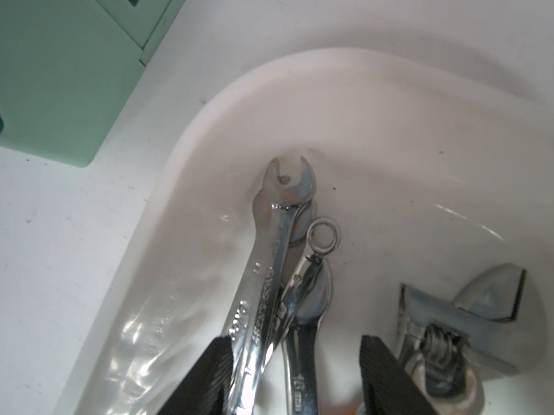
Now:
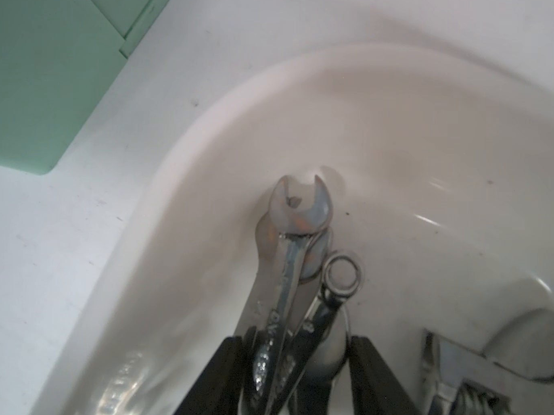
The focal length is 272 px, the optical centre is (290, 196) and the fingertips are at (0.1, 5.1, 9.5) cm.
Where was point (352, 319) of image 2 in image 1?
[337, 275]
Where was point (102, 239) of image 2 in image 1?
[132, 217]
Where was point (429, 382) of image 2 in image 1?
[403, 324]
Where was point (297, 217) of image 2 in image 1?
[287, 191]
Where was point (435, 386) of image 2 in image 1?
[407, 326]
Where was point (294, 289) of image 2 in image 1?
[285, 251]
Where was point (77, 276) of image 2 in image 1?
[113, 247]
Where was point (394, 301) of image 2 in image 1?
[375, 261]
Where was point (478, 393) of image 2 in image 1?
[444, 332]
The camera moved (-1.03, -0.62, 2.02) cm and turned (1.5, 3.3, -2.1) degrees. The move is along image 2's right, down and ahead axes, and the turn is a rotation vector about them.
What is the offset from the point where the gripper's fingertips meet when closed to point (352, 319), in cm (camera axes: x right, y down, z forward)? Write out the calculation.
In image 1: (337, 275)
Lens distortion: small
Without the rotation = (337, 275) rotated by (-1.5, -3.3, 2.1) degrees = (318, 284)
Parallax in y = 284 − 319 = -35 px
Pixels from centre = 284 − 196 = 88 px
Depth = (focal length × move down − pixels from centre × move ahead) / parallax = (272 × (-0.62) − 88 × 2.02) / (-35) = (-168.64 − 177.76) / (-35) = -346.4 / (-35) = 9.9 cm
Right of the camera ≈ 2.3 cm
Down from the camera ≈ 4.2 cm
From the fingertips = (right, down, depth) − fingertips = (2.3, 4.2, 9.9) − (0.1, 5.1, 9.5) = (2.2, -0.9, 0.4) cm
Between the fingers? maybe
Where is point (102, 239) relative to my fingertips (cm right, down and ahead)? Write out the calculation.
In image 1: (132, 217)
Lens distortion: small
Without the rotation = (132, 217) rotated by (-1.5, -3.3, 2.1) degrees = (109, 219)
Parallax in y = 219 − 239 = -20 px
Pixels from centre = 219 − 196 = 23 px
Depth = (focal length × move down − pixels from centre × move ahead) / parallax = (272 × (-0.62) − 23 × 2.02) / (-20) = (-168.64 − 46.46) / (-20) = -215.1 / (-20) = 10.8 cm
Right of the camera = (x − centre x) × depth / focal length = (102 − 290) × 10.8 / 272 = -7.5 cm
Down from the camera = (y − centre y) × depth / focal length = (239 − 196) × 10.8 / 272 = 1.7 cm
From the fingertips = (right, down, depth) − fingertips = (-7.5, 1.7, 10.8) − (0.1, 5.1, 9.5) = (-7.6, -3.4, 1.3) cm
Between the fingers? no
